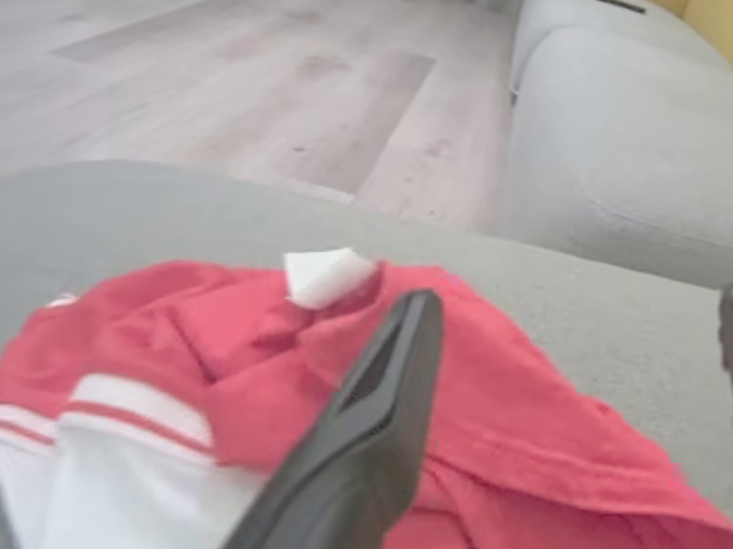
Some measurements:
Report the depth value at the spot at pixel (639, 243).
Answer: About 26.7 inches
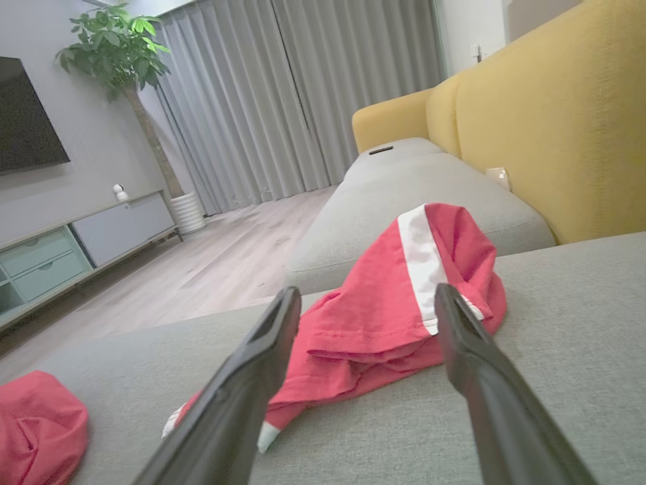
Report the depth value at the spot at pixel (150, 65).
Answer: About 123.6 inches
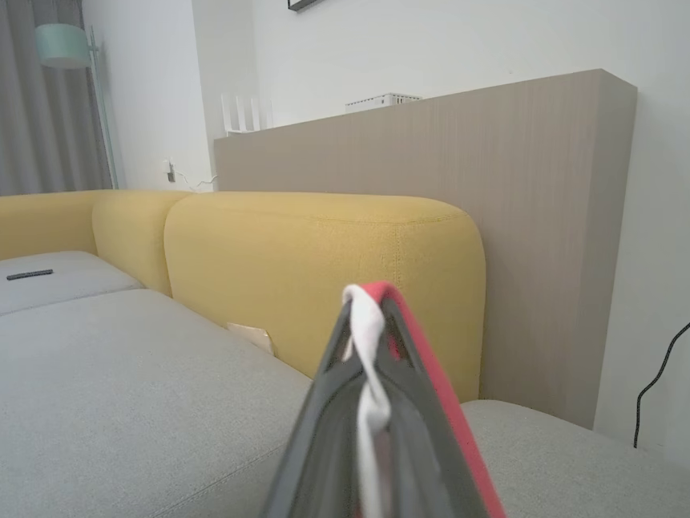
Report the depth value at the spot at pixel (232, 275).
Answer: About 41.7 inches
